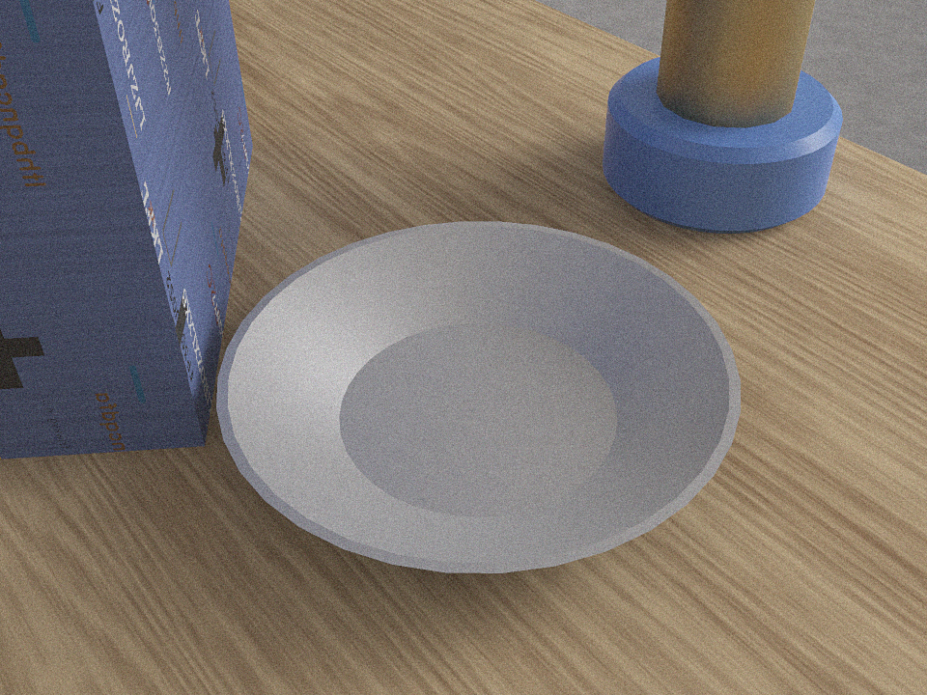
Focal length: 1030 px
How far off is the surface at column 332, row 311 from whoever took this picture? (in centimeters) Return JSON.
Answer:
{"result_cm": 31.8}
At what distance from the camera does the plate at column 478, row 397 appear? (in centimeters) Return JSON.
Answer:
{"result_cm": 30.2}
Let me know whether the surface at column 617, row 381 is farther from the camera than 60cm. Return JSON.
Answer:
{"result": false}
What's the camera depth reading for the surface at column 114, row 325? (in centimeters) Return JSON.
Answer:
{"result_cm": 26.3}
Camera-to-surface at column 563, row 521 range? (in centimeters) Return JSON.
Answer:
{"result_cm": 25.7}
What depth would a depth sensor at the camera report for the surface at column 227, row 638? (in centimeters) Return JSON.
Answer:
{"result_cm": 24.5}
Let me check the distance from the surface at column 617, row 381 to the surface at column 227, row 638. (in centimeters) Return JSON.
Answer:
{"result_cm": 13.2}
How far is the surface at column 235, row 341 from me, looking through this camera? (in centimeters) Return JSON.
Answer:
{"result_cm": 29.5}
